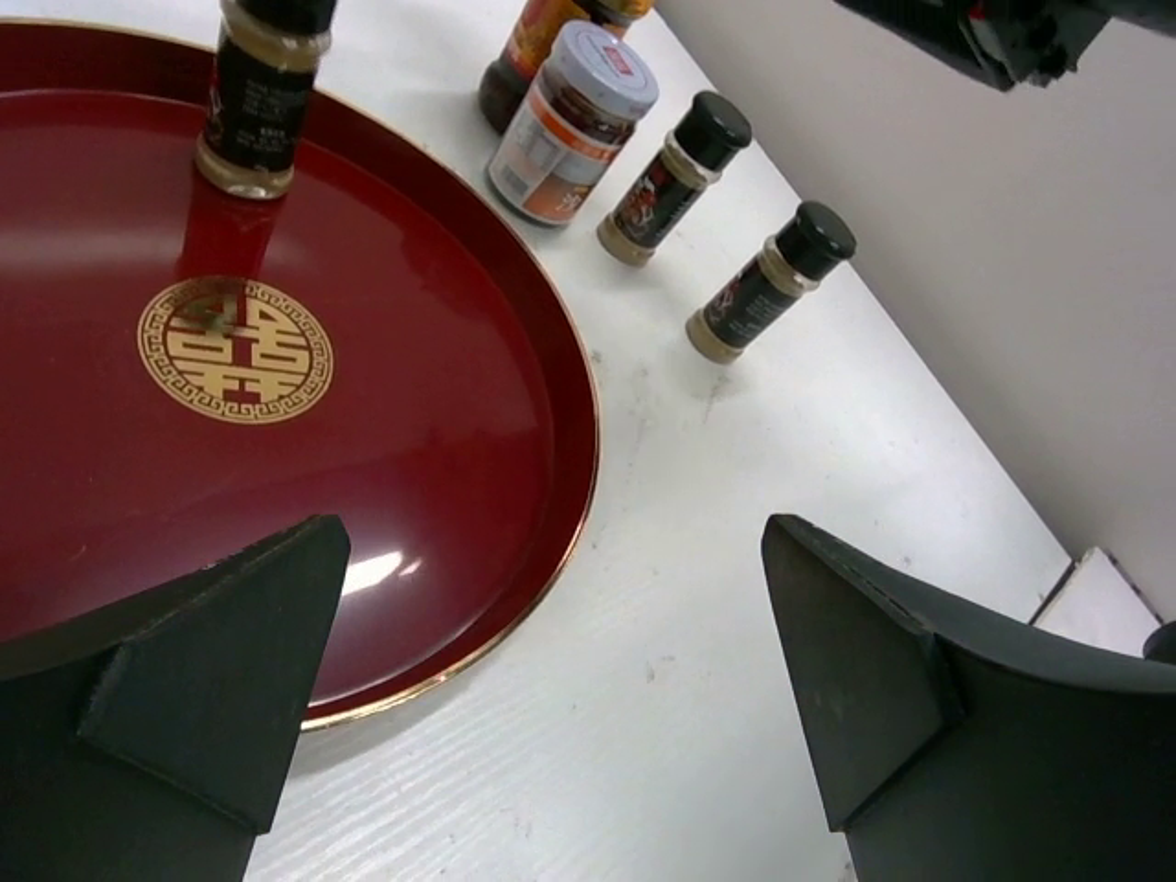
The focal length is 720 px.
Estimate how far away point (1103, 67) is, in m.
0.54
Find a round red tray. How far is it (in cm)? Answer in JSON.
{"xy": [394, 381], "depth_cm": 30.7}
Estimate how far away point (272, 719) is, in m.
0.12
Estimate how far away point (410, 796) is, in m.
0.23
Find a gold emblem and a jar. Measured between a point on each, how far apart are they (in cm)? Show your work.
Gold emblem: at (230, 348), depth ≈ 27.4 cm
Jar: at (590, 92), depth ≈ 36.0 cm
Offset in the image plane ≈ 19.9 cm
Depth offset = 36.0 - 27.4 = 8.6 cm
Total distance = sqrt(offset in the image plane^2 + depth offset^2) = sqrt(19.9^2 + 8.6^2) = 21.7 cm
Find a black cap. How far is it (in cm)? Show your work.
Position in the image: (712, 133)
Opposite edges: (690, 109), (734, 153)
Apparent size = sqrt((734 - 690)^2 + (153 - 109)^2) = 62 px
Actual size ≈ 3.4 cm
Distance from the camera = focal length * actual size / apparent size = 720 * 3.4 / 62 = 39.5 cm
